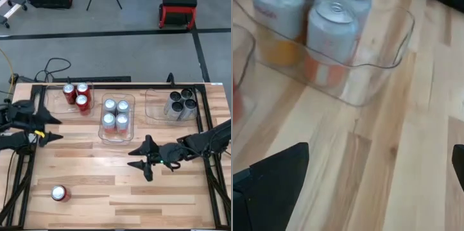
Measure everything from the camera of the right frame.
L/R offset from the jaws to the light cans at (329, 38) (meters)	left: 0.054
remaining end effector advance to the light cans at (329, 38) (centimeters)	19.2
